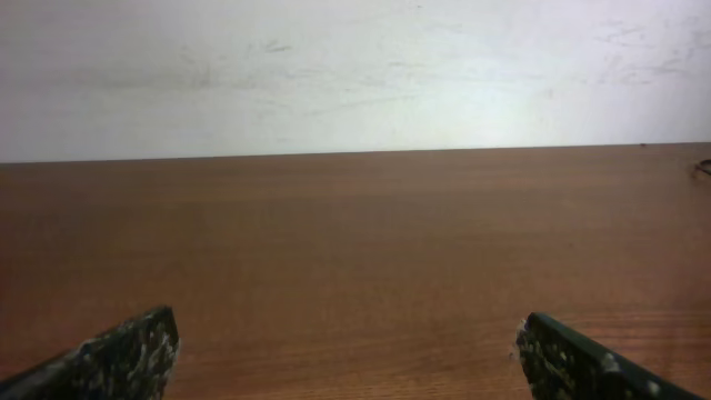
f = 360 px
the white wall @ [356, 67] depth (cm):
56.8
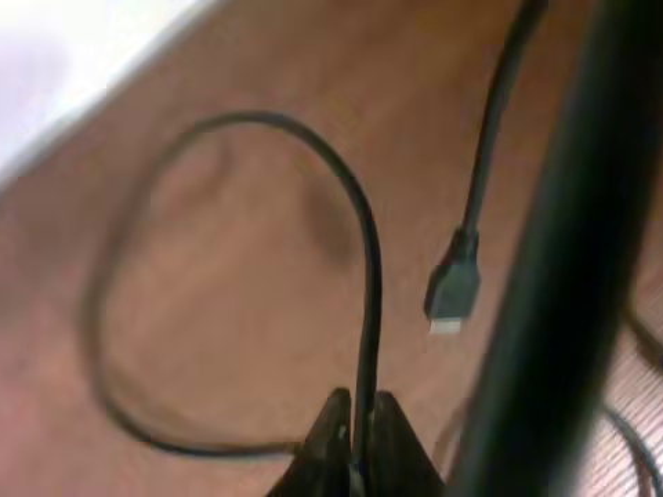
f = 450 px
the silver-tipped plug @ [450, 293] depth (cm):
28.2
